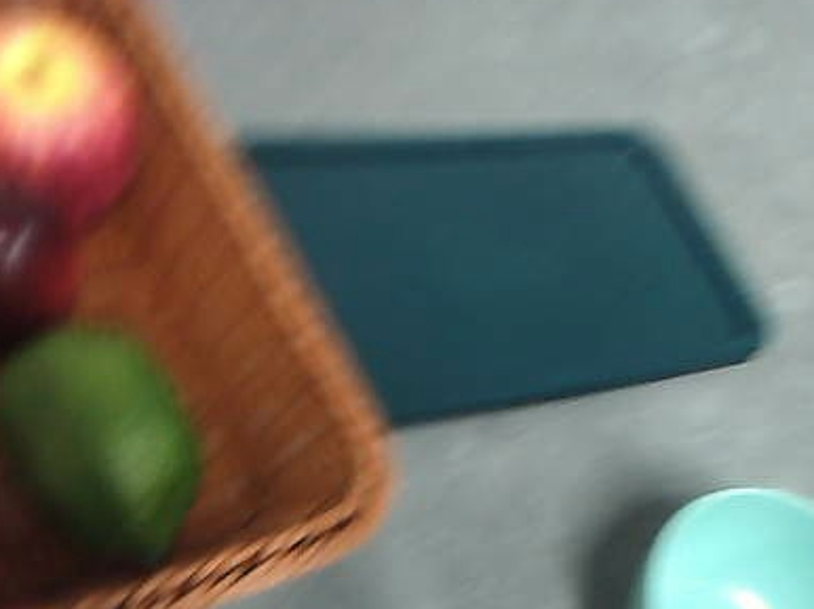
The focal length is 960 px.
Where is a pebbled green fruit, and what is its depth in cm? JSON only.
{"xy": [98, 435], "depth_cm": 29.3}
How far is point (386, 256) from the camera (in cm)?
45.6
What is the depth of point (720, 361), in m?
0.50
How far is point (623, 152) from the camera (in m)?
0.56
